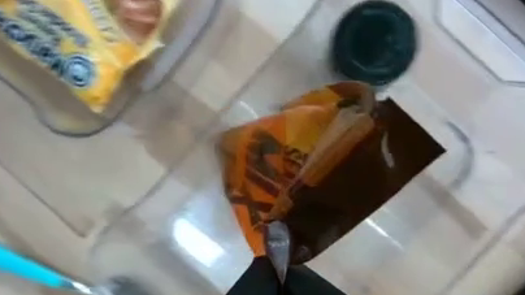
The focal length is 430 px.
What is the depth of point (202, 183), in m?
0.334
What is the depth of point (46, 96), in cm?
33.9
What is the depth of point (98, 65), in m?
0.290
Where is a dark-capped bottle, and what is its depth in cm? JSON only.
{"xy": [376, 35], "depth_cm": 21.6}
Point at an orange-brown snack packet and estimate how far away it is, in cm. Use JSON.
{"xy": [330, 172], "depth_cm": 9.8}
